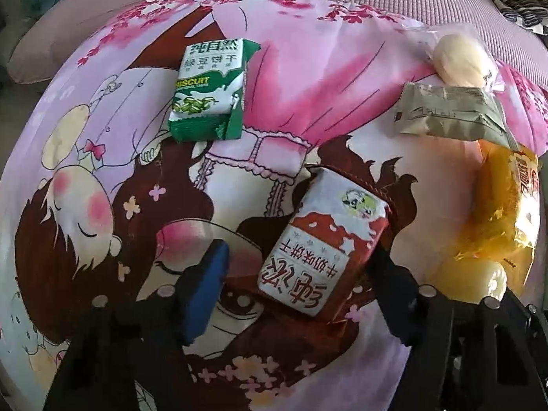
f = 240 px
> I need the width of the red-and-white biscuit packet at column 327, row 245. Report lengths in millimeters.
Around 39 millimeters across.
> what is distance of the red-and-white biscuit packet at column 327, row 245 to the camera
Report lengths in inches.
The depth is 3.9 inches.
